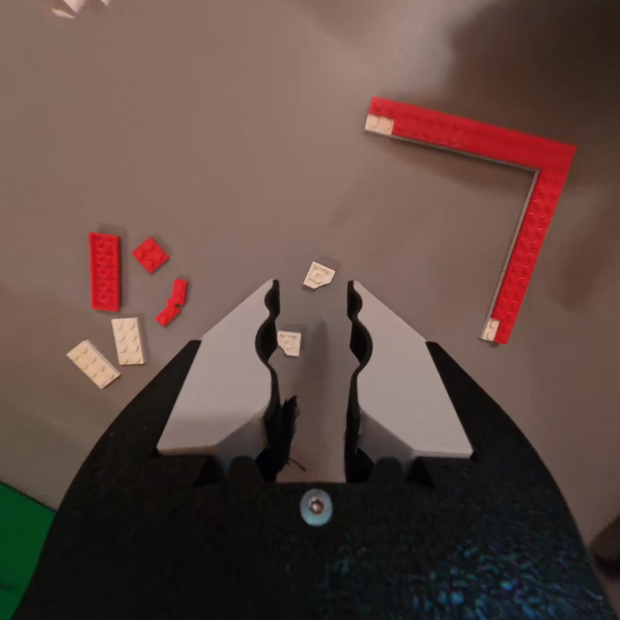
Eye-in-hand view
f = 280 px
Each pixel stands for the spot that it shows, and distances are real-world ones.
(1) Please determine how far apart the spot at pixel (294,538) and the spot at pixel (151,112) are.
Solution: 21.4 cm
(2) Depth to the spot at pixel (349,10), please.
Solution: 15.8 cm
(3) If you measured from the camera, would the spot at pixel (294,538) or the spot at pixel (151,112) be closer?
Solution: the spot at pixel (294,538)
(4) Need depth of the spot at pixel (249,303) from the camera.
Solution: 11.4 cm
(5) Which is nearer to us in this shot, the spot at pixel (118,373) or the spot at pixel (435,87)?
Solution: the spot at pixel (435,87)
